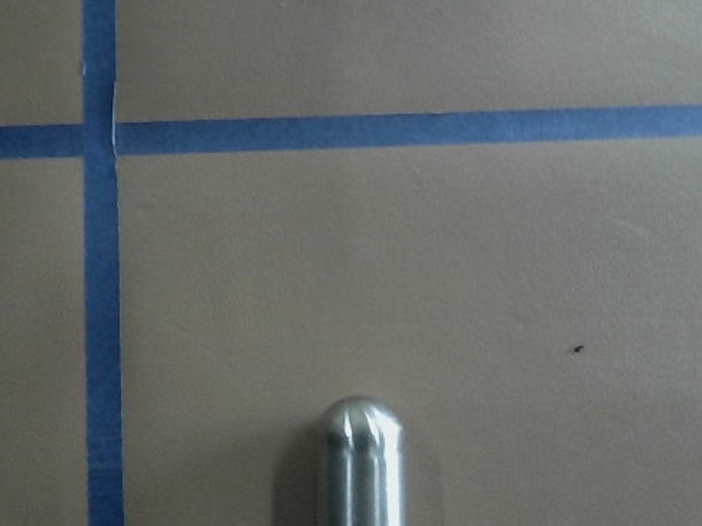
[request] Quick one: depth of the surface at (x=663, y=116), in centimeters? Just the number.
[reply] 20.5
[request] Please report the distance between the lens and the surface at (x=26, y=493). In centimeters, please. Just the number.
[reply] 18.3
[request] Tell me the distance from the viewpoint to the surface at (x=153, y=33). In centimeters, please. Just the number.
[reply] 19.5
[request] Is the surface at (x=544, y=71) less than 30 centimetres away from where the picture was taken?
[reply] Yes.
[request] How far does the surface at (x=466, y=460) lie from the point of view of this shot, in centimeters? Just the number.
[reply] 19.2
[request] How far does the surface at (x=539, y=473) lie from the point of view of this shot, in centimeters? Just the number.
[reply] 19.4
